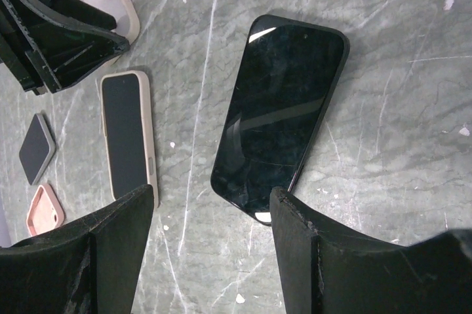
Is it the phone at 295,52 or the beige case at 141,75 that's closer to the camera? Answer: The phone sits closer.
What's the distance from my viewpoint to the pink case at 44,216? Answer: That's 51.0 cm.
Give the true size of the phone at 295,52 along its longest axis. Answer: 14.5 cm end to end.
